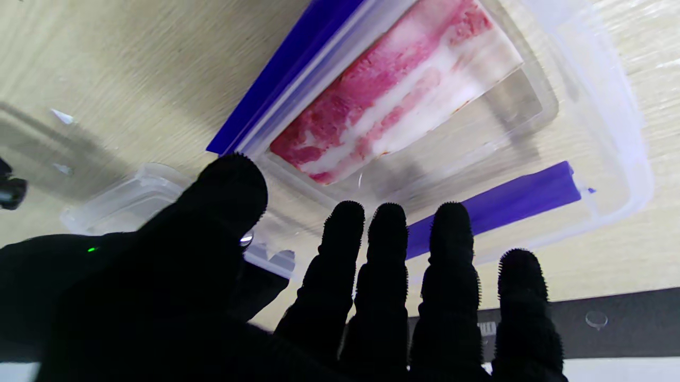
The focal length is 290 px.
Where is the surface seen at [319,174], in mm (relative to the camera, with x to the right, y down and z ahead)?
(-20, -13, 215)

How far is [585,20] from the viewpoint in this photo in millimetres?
125

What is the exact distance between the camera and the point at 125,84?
0.176 meters

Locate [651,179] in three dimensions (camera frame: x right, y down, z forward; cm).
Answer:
(20.8, -0.9, 19.4)

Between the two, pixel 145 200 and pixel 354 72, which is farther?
pixel 145 200

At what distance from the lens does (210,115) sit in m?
0.186

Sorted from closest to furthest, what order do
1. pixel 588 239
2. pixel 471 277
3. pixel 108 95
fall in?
pixel 471 277 < pixel 108 95 < pixel 588 239

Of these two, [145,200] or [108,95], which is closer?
[108,95]

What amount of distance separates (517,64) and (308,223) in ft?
0.650

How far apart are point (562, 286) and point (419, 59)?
34.4 cm

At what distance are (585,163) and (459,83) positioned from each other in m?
0.113

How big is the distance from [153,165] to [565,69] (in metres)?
0.280

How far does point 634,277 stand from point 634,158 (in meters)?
0.208

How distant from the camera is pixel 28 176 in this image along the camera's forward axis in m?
0.267

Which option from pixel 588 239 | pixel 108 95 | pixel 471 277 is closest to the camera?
pixel 471 277

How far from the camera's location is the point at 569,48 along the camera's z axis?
0.135m

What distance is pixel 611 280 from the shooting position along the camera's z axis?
0.318 metres

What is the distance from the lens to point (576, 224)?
24.7 cm

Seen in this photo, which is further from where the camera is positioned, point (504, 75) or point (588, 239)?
point (588, 239)

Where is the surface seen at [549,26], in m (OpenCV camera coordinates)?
(0.091, -0.075, 0.129)

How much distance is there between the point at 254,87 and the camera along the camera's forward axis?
16.4 cm

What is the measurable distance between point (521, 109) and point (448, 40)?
0.204ft

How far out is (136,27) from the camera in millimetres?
148
